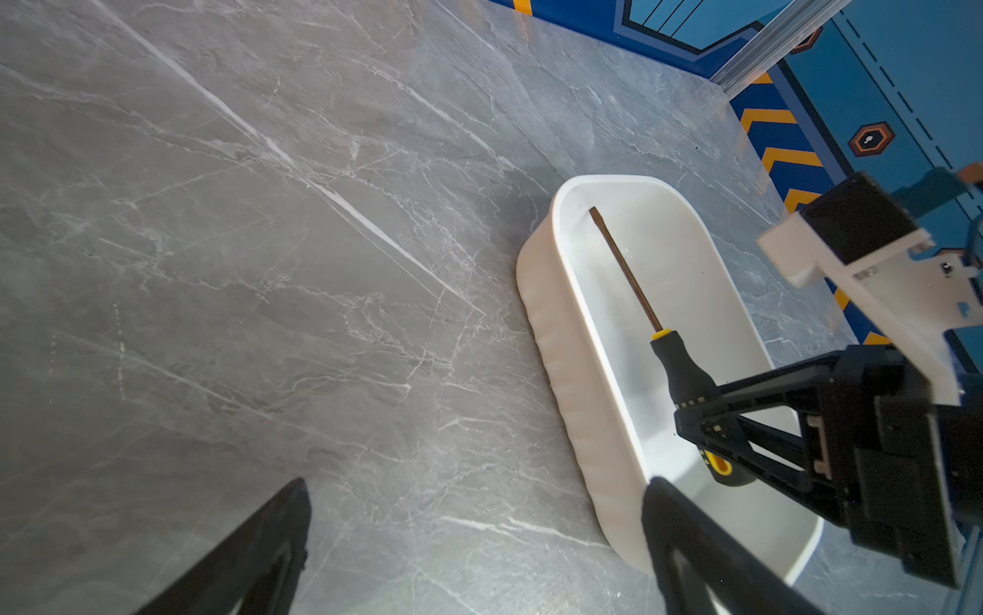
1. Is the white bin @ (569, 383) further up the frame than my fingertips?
Yes.
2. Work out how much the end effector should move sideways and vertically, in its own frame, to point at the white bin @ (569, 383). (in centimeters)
Right by 5.5 cm, down by 5.0 cm.
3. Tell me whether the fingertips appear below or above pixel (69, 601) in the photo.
Above.
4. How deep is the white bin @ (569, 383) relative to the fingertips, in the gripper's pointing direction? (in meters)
Roughly 0.108 m.
